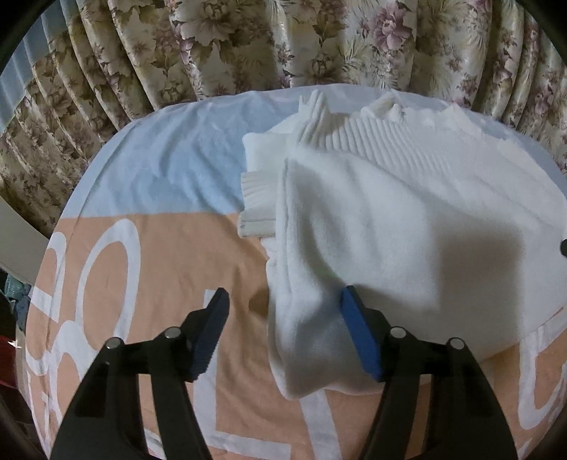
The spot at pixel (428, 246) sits 11 cm from the camera.
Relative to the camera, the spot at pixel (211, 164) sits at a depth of 20 cm.
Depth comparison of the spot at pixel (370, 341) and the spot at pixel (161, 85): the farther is the spot at pixel (161, 85).
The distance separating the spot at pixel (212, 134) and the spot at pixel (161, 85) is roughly 41 cm.
